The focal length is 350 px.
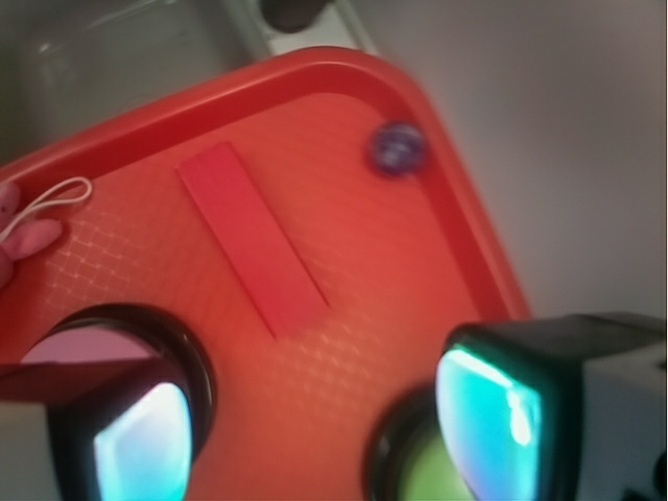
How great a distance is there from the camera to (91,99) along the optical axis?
0.564ft

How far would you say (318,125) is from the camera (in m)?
0.18

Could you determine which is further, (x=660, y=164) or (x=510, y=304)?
(x=660, y=164)

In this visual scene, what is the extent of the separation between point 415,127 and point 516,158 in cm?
7.9

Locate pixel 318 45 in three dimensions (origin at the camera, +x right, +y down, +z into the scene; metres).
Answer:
(0.001, -0.117, 0.187)

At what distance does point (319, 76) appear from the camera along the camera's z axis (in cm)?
17.5

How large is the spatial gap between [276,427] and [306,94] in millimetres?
168

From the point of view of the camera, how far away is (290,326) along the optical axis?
0.15 metres

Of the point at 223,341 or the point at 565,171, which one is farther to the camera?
the point at 565,171

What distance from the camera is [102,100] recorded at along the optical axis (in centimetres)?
17.3

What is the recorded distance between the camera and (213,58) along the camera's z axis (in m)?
0.18

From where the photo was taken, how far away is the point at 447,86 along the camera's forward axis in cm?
19.6

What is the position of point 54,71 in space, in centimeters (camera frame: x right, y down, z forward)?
(-14.2, -10.0, 17.1)

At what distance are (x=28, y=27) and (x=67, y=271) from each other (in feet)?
0.49

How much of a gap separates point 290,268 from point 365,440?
92mm

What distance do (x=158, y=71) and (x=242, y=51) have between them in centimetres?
4.7

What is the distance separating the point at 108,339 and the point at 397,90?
17.4 centimetres

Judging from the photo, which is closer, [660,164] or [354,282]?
[354,282]

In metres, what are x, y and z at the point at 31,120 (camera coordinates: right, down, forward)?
(-0.151, -0.071, 0.167)

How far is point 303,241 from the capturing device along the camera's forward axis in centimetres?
17.2

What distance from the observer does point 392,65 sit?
6.84 inches
